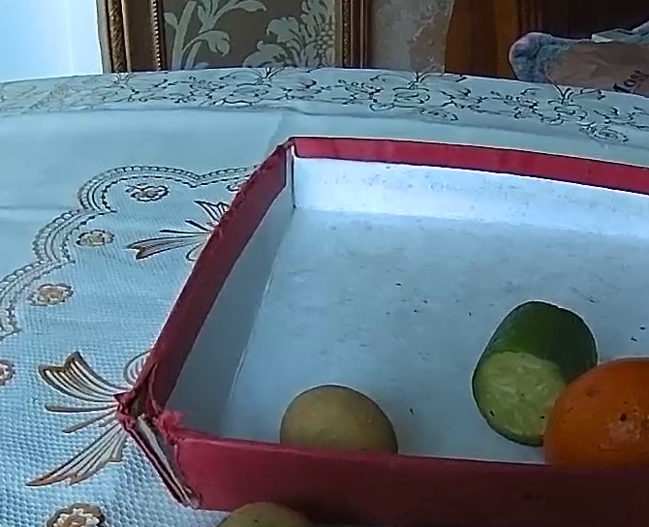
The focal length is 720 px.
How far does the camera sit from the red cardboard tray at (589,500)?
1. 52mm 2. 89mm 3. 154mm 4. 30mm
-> 3. 154mm
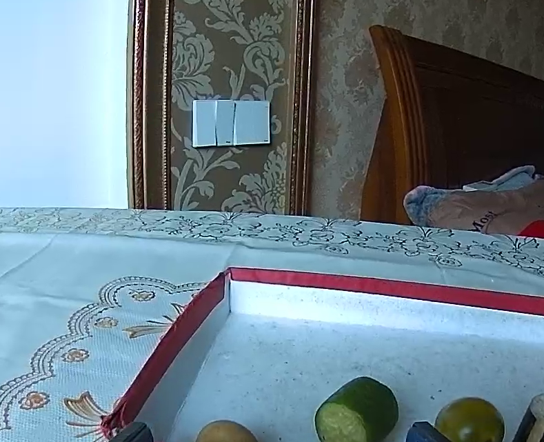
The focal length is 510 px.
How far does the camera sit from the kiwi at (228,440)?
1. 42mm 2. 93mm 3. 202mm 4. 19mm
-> 3. 202mm
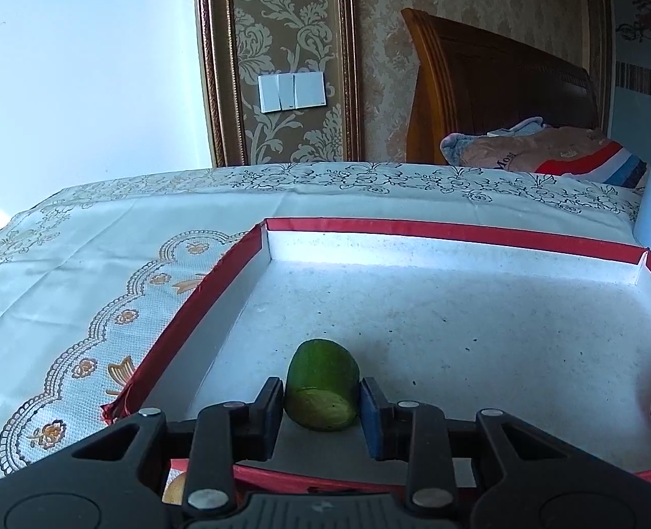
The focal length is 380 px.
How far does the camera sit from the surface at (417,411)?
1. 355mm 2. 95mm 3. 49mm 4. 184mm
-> 2. 95mm
